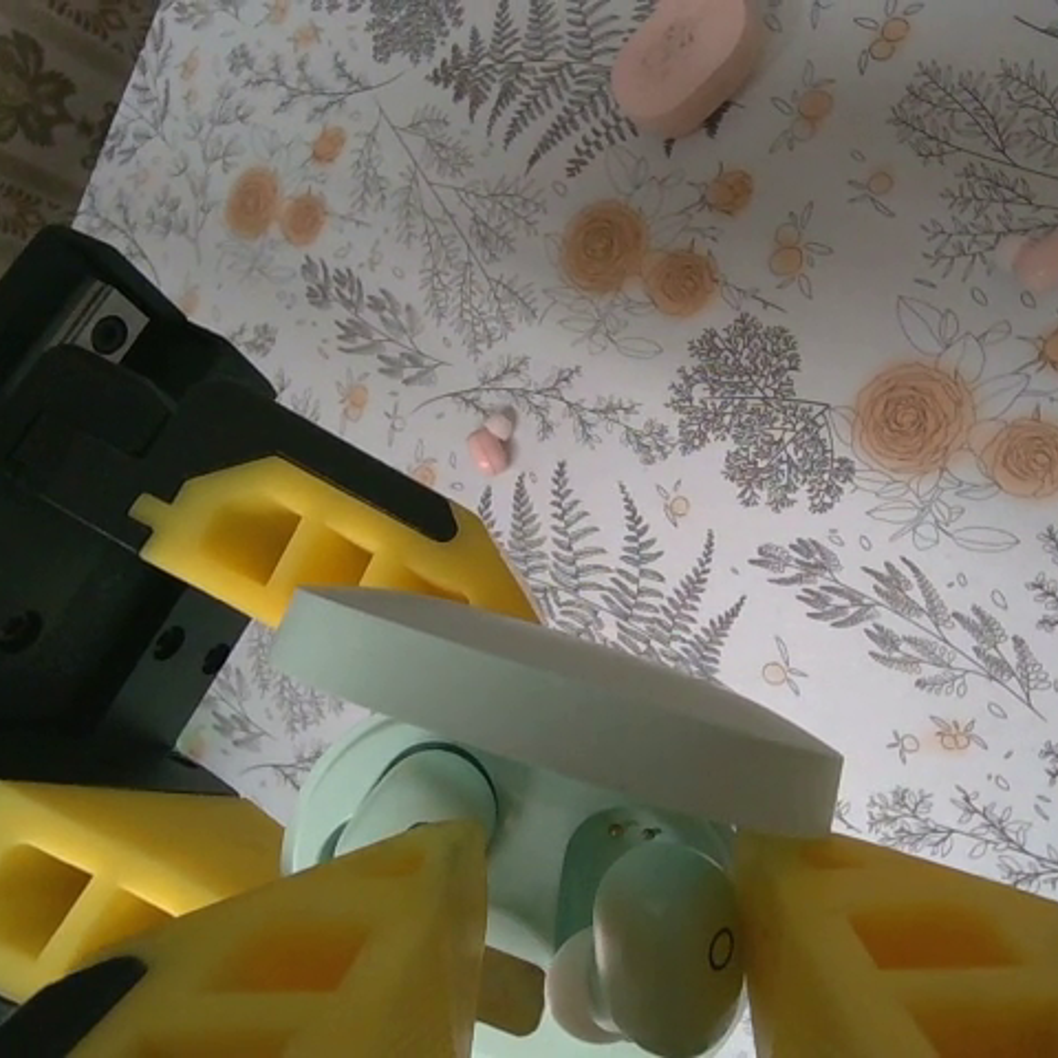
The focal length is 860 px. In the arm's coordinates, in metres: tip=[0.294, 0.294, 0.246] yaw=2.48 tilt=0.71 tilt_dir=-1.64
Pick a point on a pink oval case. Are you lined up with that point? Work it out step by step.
Pink oval case: at (682, 56)
Where the gripper would land, going straight down: (610, 856)
Offset right in the image ≈ -0.057 m (measured in the arm's xy plane; from this camera angle, the point appears right of the landing spot)
Offset up in the image ≈ 0.244 m
Image right, in the arm's axes = (cos(yaw), sin(yaw)) = (cos(2.48), sin(2.48)) = (-0.789, 0.614)
Image up, in the arm's axes = (-sin(yaw), cos(yaw)) = (-0.614, -0.789)
Move = offset right * image right + offset up * image up = -0.057 * (-0.789, 0.614) + 0.244 * (-0.614, -0.789) = (-0.105, -0.228) m
New position = tip + move = (0.294, 0.294) + (-0.105, -0.228) = (0.189, 0.066) m
Length of the move = sqrt((-0.105)^2 + (-0.228)^2) = 0.251 m
Lined up (within 0.02 m)? 0.251 >= 0.02, so no
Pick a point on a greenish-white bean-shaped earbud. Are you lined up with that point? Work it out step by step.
Greenish-white bean-shaped earbud: at (671, 970)
Where the gripper would land, going straight down: (610, 856)
Offset right in the image ≈ 0.010 m
Offset up in the image ≈ -0.008 m
Image right, in the arm's axes = (cos(yaw), sin(yaw)) = (cos(2.48), sin(2.48)) = (-0.789, 0.614)
Image up, in the arm's axes = (-sin(yaw), cos(yaw)) = (-0.614, -0.789)
Move = offset right * image right + offset up * image up = 0.010 * (-0.789, 0.614) + (-0.008) * (-0.614, -0.789) = (-0.003, 0.012) m
New position = tip + move = (0.294, 0.294) + (-0.003, 0.012) = (0.291, 0.306) m
Length of the move = sqrt((-0.003)^2 + 0.012^2) = 0.012 m
Lined up (within 0.02 m)? 0.012 < 0.02, so yes
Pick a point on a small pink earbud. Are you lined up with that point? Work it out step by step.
Small pink earbud: at (483, 450)
Where the gripper would land, going straight down: (610, 856)
Offset right in the image ≈ -0.159 m
Offset up in the image ≈ 0.106 m
Image right, in the arm's axes = (cos(yaw), sin(yaw)) = (cos(2.48), sin(2.48)) = (-0.789, 0.614)
Image up, in the arm's axes = (-sin(yaw), cos(yaw)) = (-0.614, -0.789)
Move = offset right * image right + offset up * image up = -0.159 * (-0.789, 0.614) + 0.106 * (-0.614, -0.789) = (0.060, -0.181) m
New position = tip + move = (0.294, 0.294) + (0.060, -0.181) = (0.354, 0.113) m
Length of the move = sqrt(0.060^2 + (-0.181)^2) = 0.191 m
Lined up (within 0.02 m)? 0.191 >= 0.02, so no
